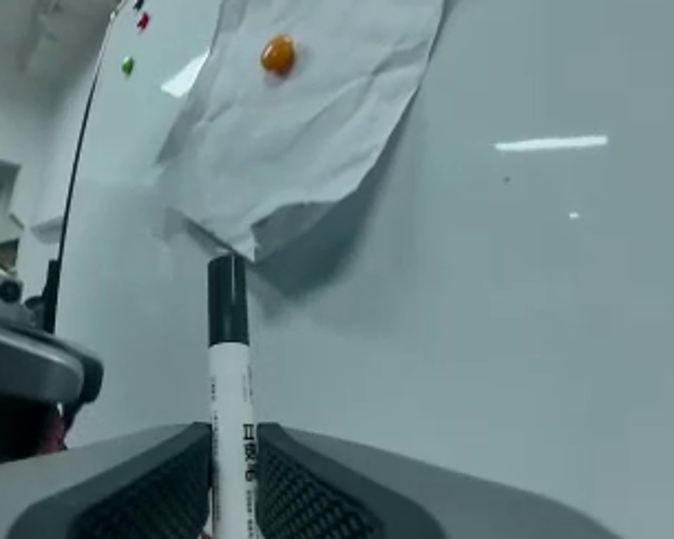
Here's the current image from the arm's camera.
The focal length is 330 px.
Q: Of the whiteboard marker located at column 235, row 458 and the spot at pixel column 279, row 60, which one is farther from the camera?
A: the spot at pixel column 279, row 60
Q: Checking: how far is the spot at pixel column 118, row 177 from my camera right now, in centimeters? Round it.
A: 36 cm
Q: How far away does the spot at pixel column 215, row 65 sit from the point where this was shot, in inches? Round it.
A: 10 in
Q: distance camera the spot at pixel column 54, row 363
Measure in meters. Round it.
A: 0.12 m
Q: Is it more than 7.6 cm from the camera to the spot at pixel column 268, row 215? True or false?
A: true
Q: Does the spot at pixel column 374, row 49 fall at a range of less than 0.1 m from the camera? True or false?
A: false
